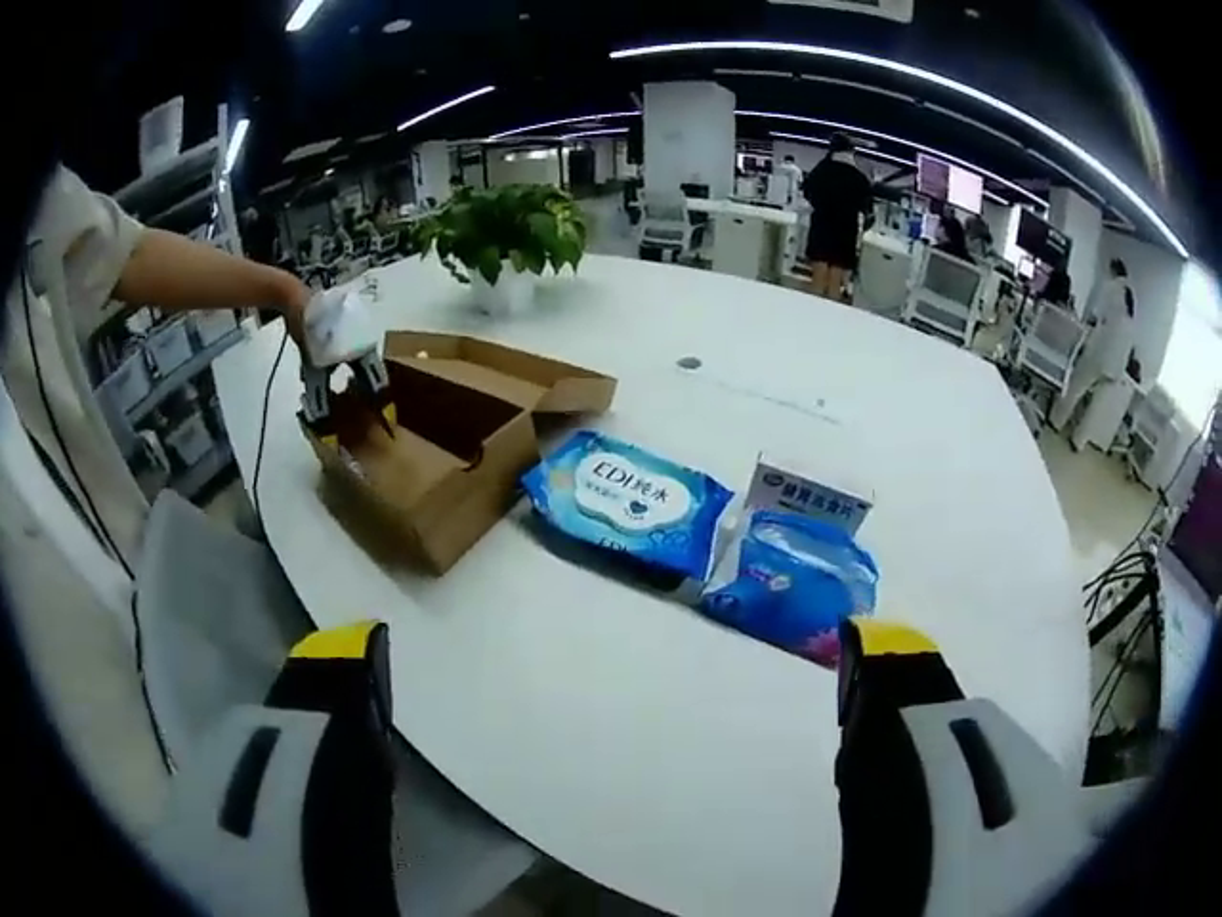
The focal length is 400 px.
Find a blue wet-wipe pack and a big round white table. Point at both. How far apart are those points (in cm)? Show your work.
Blue wet-wipe pack: pixel (627, 501), depth ≈ 34.7 cm
Big round white table: pixel (631, 669), depth ≈ 26.7 cm
Difference in the image plane ≈ 11.8 cm
Depth difference = 34.7 - 26.7 = 8.0 cm
Distance = √(difference in the image plane² + depth difference²) = √(11.8² + 8.0²) = 14.3 cm
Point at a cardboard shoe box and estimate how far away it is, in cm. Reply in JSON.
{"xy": [449, 449], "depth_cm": 46.6}
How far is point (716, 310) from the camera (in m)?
0.809
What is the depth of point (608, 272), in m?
1.059
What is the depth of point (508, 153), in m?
4.894
